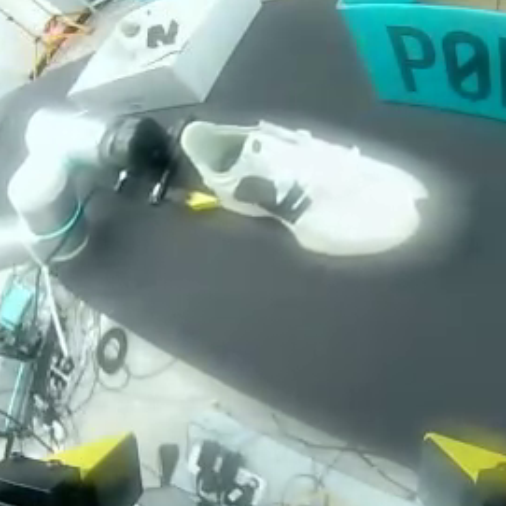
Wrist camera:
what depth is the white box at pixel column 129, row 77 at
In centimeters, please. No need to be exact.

Depth: 59cm.

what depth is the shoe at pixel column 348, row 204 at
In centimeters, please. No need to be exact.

Depth: 36cm.

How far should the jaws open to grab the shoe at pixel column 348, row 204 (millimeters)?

Best guess: 94mm.

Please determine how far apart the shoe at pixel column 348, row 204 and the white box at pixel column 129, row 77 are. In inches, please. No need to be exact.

Close to 20in.

